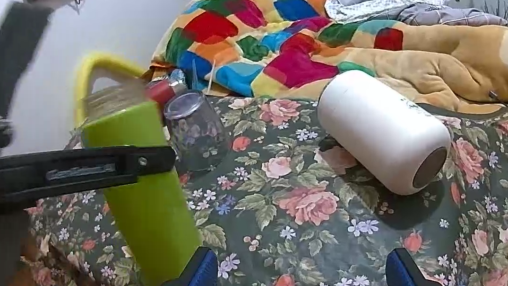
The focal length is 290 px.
Input: Nudge the white tumbler a little leftward in the picture: are the green cup and the white tumbler then closer together or further apart?
Output: Closer together.
Input: If I flick the white tumbler sideways toward whichever left-or-right border of the image is farthest, does it go left or right?
Output: Left.
Input: If you guide a person sharing the camera's view toward the green cup by clock directions, with 12 straight ahead, is it closer to 9 o'clock or 3 o'clock?
Output: 9 o'clock.
